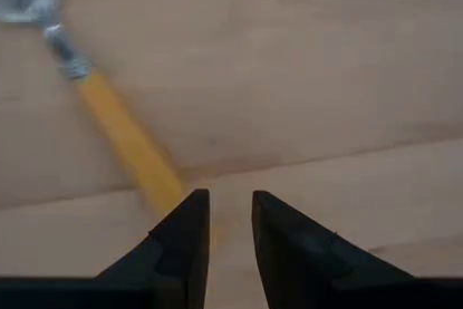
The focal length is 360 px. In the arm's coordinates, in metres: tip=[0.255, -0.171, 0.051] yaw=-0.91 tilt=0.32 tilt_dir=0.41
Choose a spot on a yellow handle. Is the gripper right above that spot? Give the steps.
Yellow handle: pixel (160, 183)
Spot straight below the gripper: (212, 181)
Error right in the image ≈ -0.024 m
Error up in the image ≈ 0.000 m
Image right, in the arm's axes = (cos(yaw), sin(yaw)) = (cos(-0.91), sin(-0.91)) = (0.614, -0.790)
Image up, in the arm's axes = (-sin(yaw), cos(yaw)) = (0.790, 0.614)
Move = error right × image right + error up × image up = -0.024 × (0.614, -0.790) + 0.000 × (0.790, 0.614) = (-0.015, 0.019) m
Target = tip + move = (0.255, -0.171) + (-0.015, 0.019) = (0.240, -0.152) m
Length of the move = √((-0.015)² + 0.019²) = 0.024 m
Lined up (within 0.02 m)? 0.024 ≥ 0.02, so no
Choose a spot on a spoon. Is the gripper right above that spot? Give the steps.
Spoon: pixel (115, 125)
Spot straight below the gripper: (212, 181)
Error right in the image ≈ -0.045 m
Error up in the image ≈ 0.026 m
Image right, in the arm's axes = (cos(yaw), sin(yaw)) = (cos(-0.91), sin(-0.91)) = (0.614, -0.790)
Image up, in the arm's axes = (-sin(yaw), cos(yaw)) = (0.790, 0.614)
Move = error right × image right + error up × image up = -0.045 × (0.614, -0.790) + 0.026 × (0.790, 0.614) = (-0.007, 0.052) m
Target = tip + move = (0.255, -0.171) + (-0.007, 0.052) = (0.248, -0.119) m
Length of the move = √((-0.007)² + 0.052²) = 0.052 m
Lined up (within 0.02 m)? 0.052 ≥ 0.02, so no
